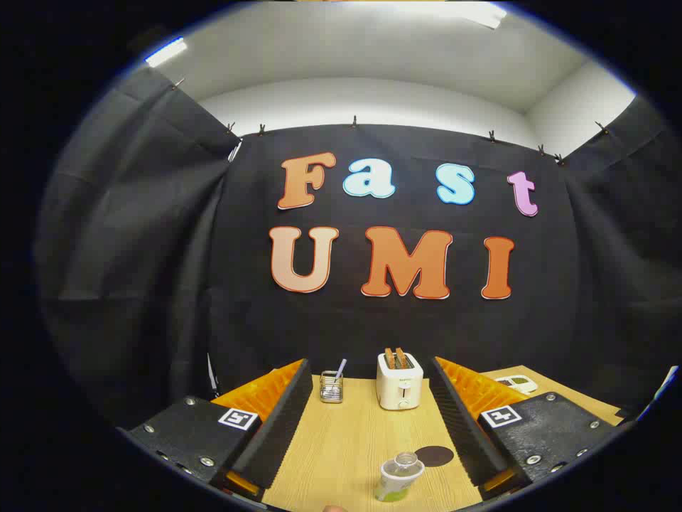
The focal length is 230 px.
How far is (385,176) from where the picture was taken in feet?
3.23

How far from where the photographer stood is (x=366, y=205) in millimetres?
965

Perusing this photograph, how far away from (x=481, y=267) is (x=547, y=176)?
0.88 m

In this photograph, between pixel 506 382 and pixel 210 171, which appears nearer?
pixel 506 382

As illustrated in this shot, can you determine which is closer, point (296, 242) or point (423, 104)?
point (296, 242)

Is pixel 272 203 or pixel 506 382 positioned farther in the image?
pixel 272 203

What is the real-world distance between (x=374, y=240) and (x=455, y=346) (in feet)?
2.01

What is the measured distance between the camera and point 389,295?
87.3 centimetres

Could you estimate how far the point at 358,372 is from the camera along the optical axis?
2.741ft

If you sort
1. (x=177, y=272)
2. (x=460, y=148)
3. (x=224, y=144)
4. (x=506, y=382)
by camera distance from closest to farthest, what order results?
(x=506, y=382), (x=177, y=272), (x=460, y=148), (x=224, y=144)

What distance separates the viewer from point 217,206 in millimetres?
1076

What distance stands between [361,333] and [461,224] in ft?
2.21

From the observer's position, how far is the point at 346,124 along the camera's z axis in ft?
3.63

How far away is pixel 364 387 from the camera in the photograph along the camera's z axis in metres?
0.71

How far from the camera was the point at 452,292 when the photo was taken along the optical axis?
2.781 ft

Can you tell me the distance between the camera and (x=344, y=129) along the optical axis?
3.584ft

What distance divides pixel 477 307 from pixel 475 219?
0.44 metres

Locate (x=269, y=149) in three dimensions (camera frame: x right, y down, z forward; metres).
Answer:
(-0.413, -0.672, 1.127)

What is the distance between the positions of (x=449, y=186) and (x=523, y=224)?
0.43 metres

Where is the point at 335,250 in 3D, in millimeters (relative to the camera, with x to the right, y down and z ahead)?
(-22, -25, 938)

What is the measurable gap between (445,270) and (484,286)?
20.4 cm

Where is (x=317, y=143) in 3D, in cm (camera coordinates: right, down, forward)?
(-13.9, -67.8, 109.2)

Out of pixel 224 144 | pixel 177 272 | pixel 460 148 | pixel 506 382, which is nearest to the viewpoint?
pixel 506 382
